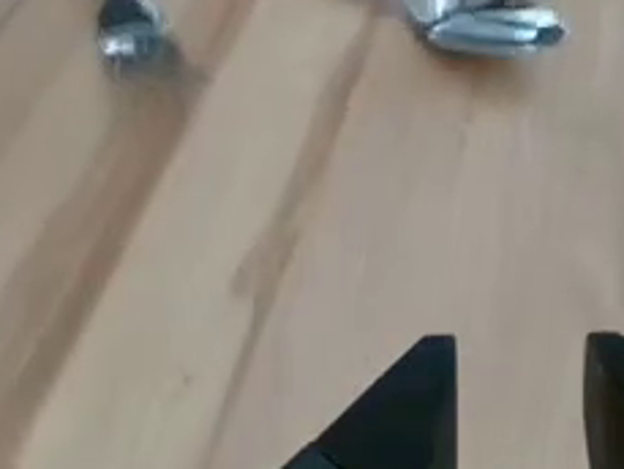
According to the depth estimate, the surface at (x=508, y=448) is 10.2 inches from the camera.
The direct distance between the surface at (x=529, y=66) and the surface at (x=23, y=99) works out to 7.4 inches.
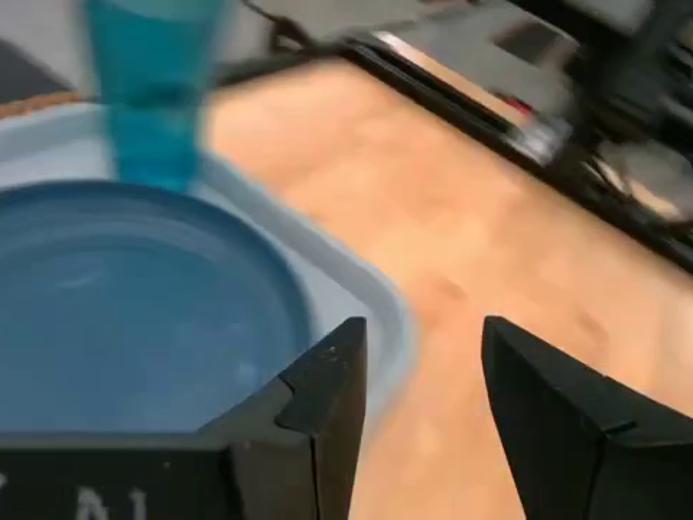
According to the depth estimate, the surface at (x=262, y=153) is 19.2 inches from the camera.
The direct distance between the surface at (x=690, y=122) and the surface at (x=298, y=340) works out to 11.7 inches.
